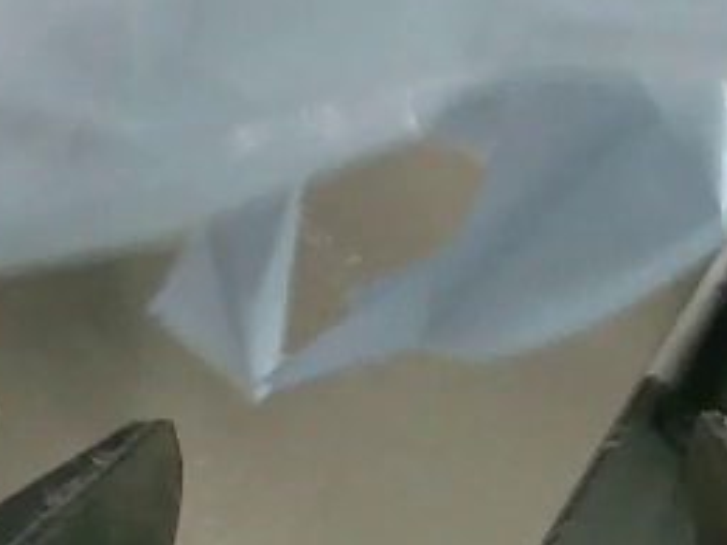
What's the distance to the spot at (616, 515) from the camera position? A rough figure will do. roughly 48 cm
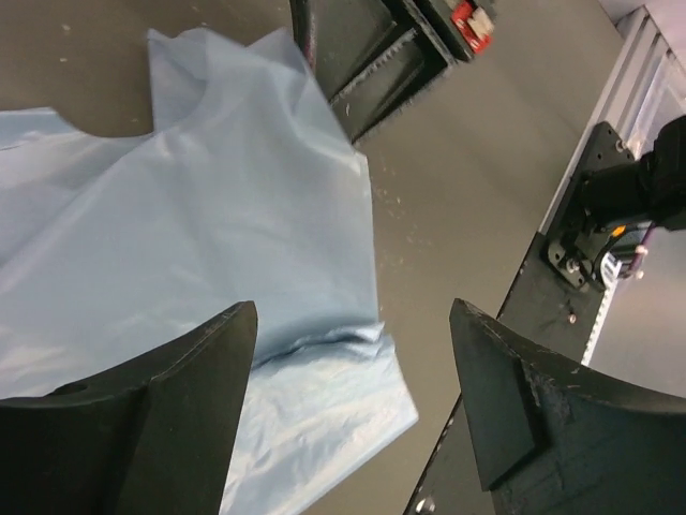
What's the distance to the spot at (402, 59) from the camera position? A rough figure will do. roughly 17 cm
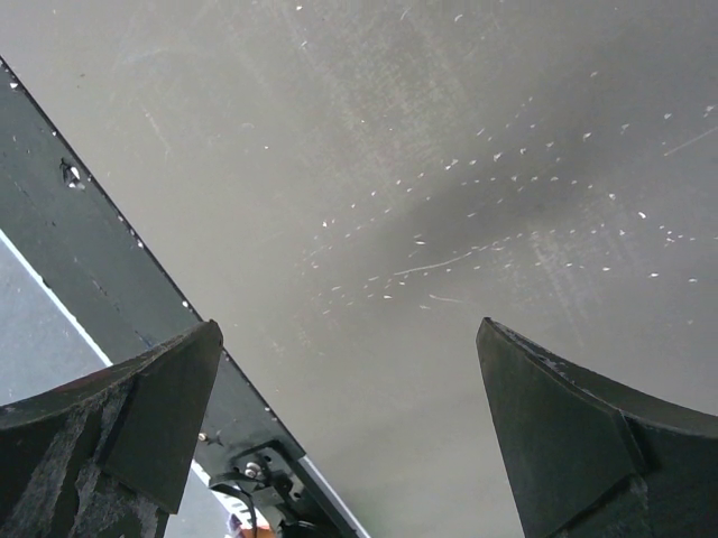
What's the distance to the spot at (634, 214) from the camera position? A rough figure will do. roughly 20 cm
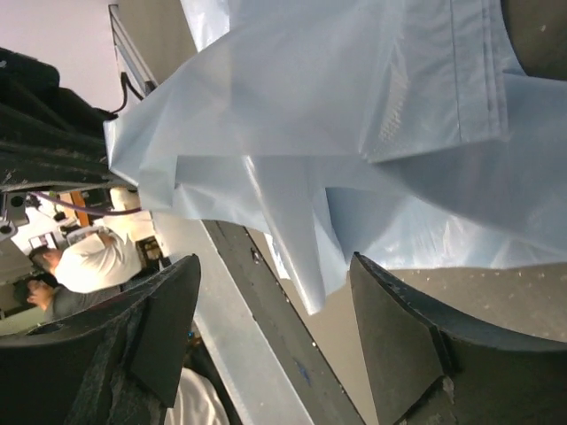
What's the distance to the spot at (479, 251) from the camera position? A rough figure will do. roughly 17 cm
